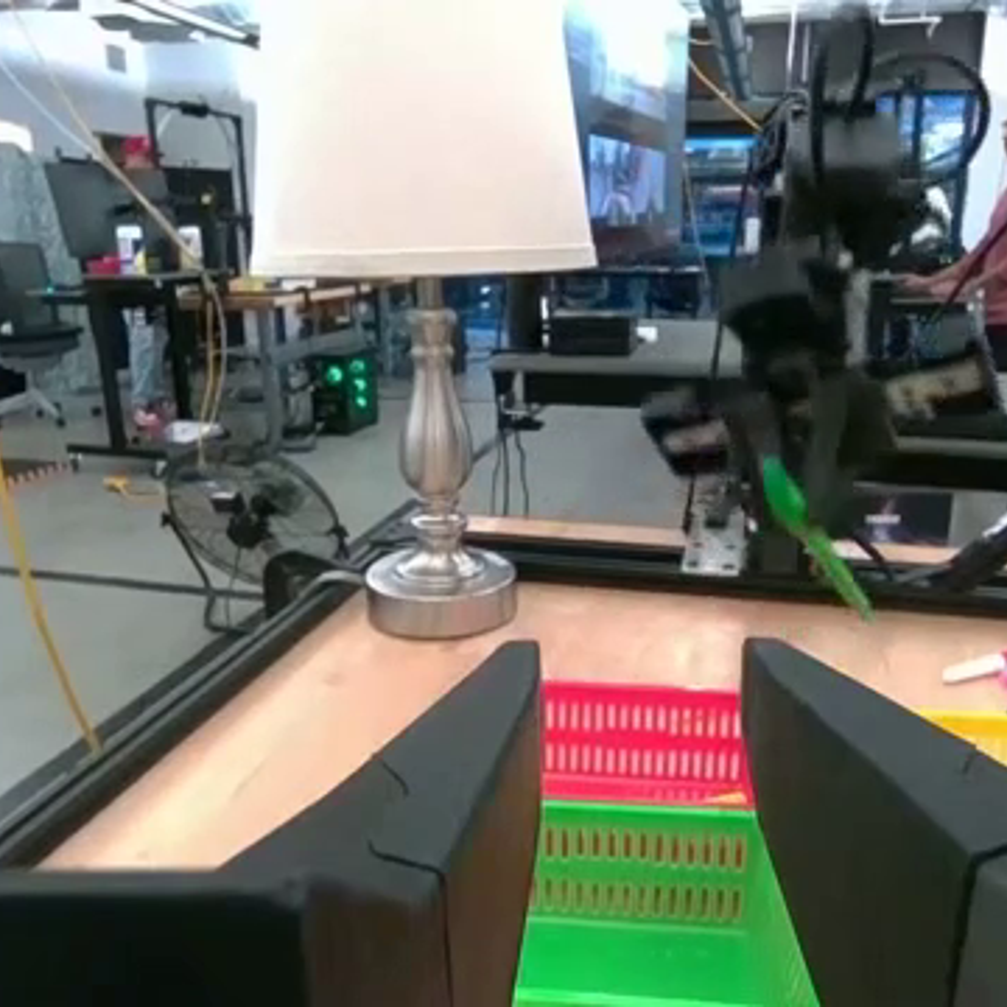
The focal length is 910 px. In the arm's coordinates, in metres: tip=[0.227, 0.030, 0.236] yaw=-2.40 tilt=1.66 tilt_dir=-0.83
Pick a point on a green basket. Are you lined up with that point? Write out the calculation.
Green basket: at (661, 927)
Spot straight below the gripper: below the image
Gap right in the image ≈ 0.042 m
Gap up in the image ≈ 0.247 m
Image right, in the arm's axes = (cos(yaw), sin(yaw)) = (cos(-2.40), sin(-2.40)) = (-0.737, -0.675)
Image up, in the arm's axes = (-sin(yaw), cos(yaw)) = (0.675, -0.737)
Move = gap right × image right + gap up × image up = 0.042 × (-0.737, -0.675) + 0.247 × (0.675, -0.737) = (0.136, -0.210) m
Target = tip + move = (0.227, 0.030) + (0.136, -0.210) = (0.363, -0.180) m
Distance to move = √(0.136² + (-0.210)²) = 0.250 m
Lined up (within 0.02 m)? 0.250 ≥ 0.02, so no
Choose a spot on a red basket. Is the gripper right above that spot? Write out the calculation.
Red basket: at (641, 739)
Spot straight below the gripper: below the image
Gap right in the image ≈ 0.046 m
Gap up in the image ≈ 0.381 m
Image right, in the arm's axes = (cos(yaw), sin(yaw)) = (cos(-2.40), sin(-2.40)) = (-0.737, -0.675)
Image up, in the arm's axes = (-sin(yaw), cos(yaw)) = (0.675, -0.737)
Move = gap right × image right + gap up × image up = 0.046 × (-0.737, -0.675) + 0.381 × (0.675, -0.737) = (0.223, -0.312) m
Target = tip + move = (0.227, 0.030) + (0.223, -0.312) = (0.450, -0.282) m
Distance to move = √(0.223² + (-0.312)²) = 0.384 m
Lined up (within 0.02 m)? 0.384 ≥ 0.02, so no
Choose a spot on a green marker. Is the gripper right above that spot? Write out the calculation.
Green marker: at (784, 499)
Spot straight below the gripper: below the image
Gap right in the image ≈ 0.114 m
Gap up in the image ≈ 0.360 m
Image right, in the arm's axes = (cos(yaw), sin(yaw)) = (cos(-2.40), sin(-2.40)) = (-0.737, -0.675)
Image up, in the arm's axes = (-sin(yaw), cos(yaw)) = (0.675, -0.737)
Move = gap right × image right + gap up × image up = 0.114 × (-0.737, -0.675) + 0.360 × (0.675, -0.737) = (0.159, -0.342) m
Target = tip + move = (0.227, 0.030) + (0.159, -0.342) = (0.386, -0.312) m
Distance to move = √(0.159² + (-0.342)²) = 0.377 m
Lined up (within 0.02 m)? 0.377 ≥ 0.02, so no
